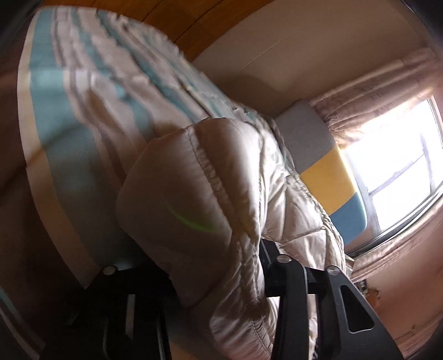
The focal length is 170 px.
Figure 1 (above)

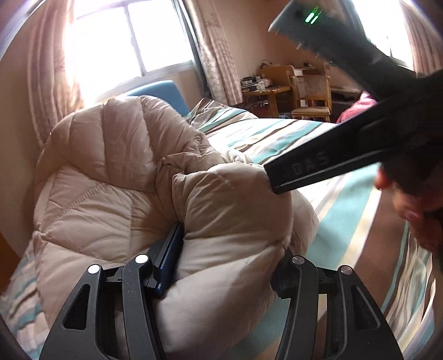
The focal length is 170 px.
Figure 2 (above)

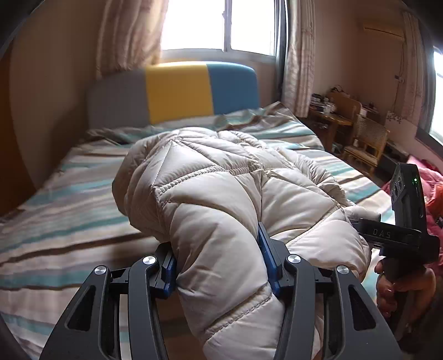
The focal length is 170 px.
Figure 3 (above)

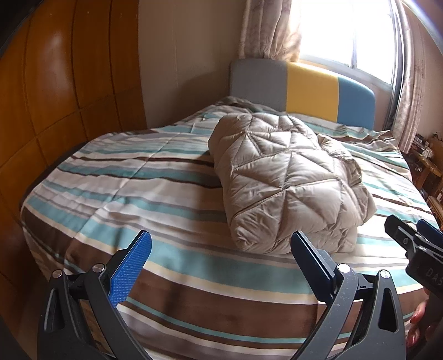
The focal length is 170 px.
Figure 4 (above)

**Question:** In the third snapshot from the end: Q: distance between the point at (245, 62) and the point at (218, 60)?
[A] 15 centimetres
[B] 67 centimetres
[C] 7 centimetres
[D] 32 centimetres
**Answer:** [B] 67 centimetres

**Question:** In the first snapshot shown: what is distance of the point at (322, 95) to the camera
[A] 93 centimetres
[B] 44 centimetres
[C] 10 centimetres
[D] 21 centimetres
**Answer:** [A] 93 centimetres

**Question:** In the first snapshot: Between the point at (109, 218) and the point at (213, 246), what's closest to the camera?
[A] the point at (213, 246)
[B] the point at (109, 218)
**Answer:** [A] the point at (213, 246)

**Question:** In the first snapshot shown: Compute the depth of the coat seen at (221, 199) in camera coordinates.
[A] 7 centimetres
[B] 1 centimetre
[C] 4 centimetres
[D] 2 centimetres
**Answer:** [A] 7 centimetres

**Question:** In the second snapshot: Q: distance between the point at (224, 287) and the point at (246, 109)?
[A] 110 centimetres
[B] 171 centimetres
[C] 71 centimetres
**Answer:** [B] 171 centimetres

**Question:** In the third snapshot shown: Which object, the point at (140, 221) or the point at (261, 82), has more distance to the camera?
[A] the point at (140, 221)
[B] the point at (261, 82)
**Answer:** [B] the point at (261, 82)

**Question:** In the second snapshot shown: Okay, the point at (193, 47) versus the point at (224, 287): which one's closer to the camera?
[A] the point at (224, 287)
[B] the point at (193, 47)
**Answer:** [A] the point at (224, 287)

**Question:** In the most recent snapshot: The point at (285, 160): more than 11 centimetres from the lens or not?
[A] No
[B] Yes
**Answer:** [B] Yes

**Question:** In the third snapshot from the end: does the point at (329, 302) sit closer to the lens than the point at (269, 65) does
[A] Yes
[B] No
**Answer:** [A] Yes

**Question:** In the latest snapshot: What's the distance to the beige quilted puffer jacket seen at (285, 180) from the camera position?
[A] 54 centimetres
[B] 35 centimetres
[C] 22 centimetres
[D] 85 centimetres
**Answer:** [C] 22 centimetres

